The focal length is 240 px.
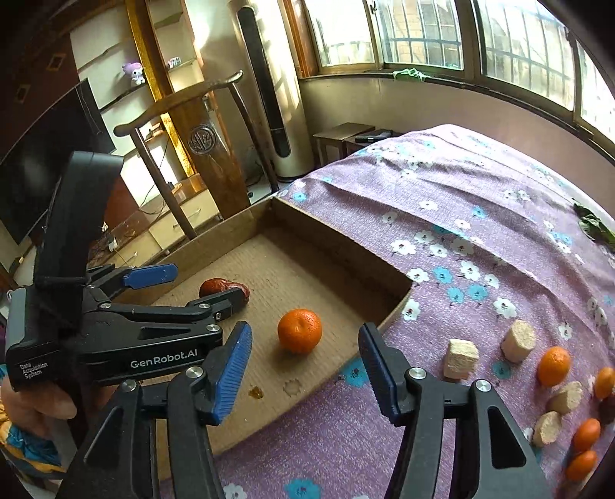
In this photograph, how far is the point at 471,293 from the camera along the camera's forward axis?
0.610 ft

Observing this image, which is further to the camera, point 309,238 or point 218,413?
point 309,238

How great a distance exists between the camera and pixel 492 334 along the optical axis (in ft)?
0.503

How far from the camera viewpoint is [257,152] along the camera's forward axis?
0.778 m

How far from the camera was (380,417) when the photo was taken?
0.138 metres

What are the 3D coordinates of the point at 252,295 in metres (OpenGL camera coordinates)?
(-0.051, -0.030, -0.229)

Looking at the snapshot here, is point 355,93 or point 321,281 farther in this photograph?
point 355,93

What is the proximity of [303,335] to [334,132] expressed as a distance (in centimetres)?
155.3

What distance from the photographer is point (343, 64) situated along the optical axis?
4.235 feet

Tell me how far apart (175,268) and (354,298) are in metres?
0.173

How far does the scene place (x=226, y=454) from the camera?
0.435 feet

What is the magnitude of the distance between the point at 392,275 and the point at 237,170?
2.357 feet

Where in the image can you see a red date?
[215,286]

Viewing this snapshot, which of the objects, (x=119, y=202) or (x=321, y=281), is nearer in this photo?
(x=321, y=281)

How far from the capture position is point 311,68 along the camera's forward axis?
1.437m

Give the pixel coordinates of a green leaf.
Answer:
[594,226]

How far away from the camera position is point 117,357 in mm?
71

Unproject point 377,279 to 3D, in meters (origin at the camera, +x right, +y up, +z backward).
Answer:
(0.064, -0.013, -0.198)

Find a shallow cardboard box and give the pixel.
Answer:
(396, 303)

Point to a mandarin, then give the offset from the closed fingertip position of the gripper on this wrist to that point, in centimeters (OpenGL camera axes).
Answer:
(300, 330), offset (-0.4, -1.1, -3.9)

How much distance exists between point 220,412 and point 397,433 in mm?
134
